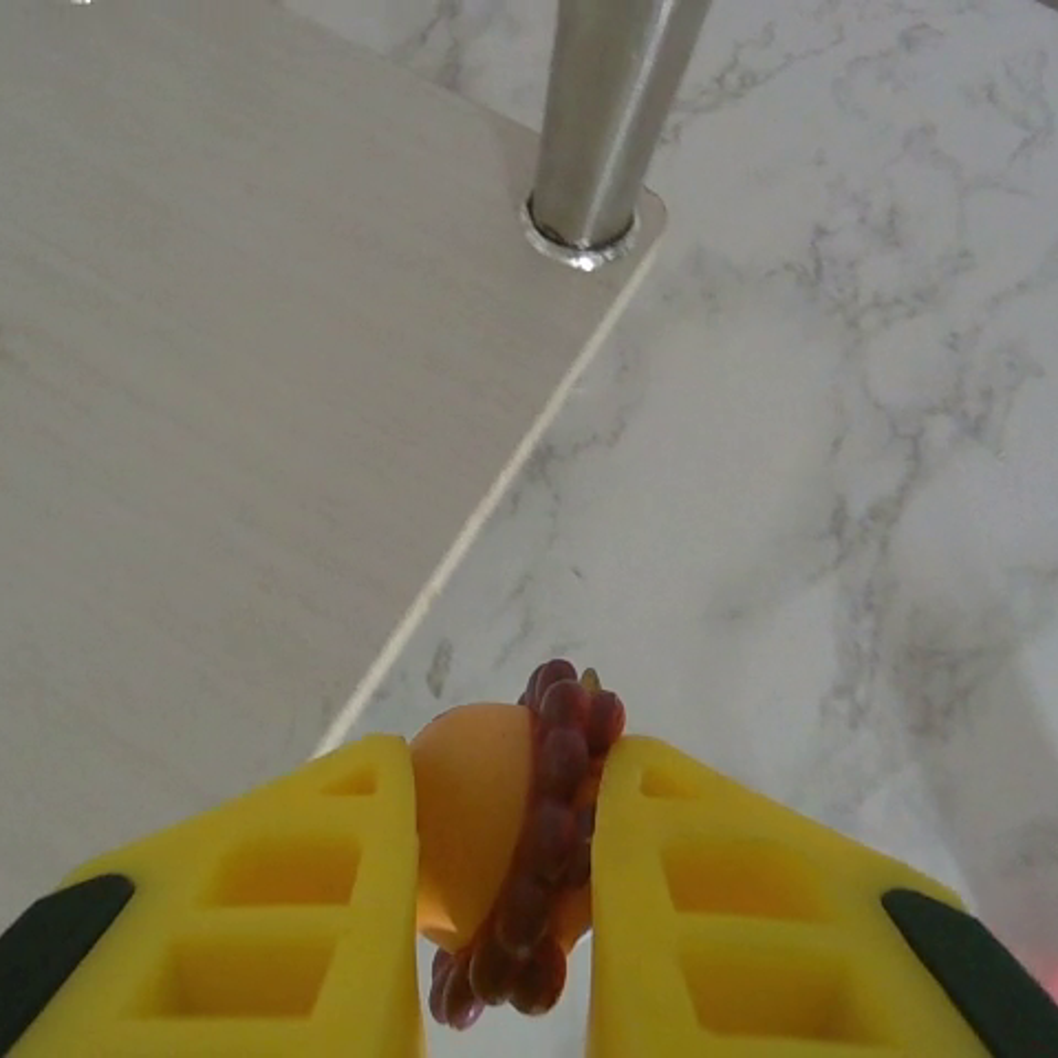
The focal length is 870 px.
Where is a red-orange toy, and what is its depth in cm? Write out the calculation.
Location: (499, 860)
Edge pixels: (517, 705), (530, 1011)
Span in the image = sqrt((530 - 517)^2 + (1011 - 705)^2) = 306 px
Actual span: about 2.9 cm
Distance = focal length * actual span / span in the image = 870 * 2.9 / 306 = 8.2 cm
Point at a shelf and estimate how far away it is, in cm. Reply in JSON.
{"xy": [84, 397], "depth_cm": 18.1}
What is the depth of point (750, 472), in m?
0.268
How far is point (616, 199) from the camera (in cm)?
19.9
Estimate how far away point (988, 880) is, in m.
0.223
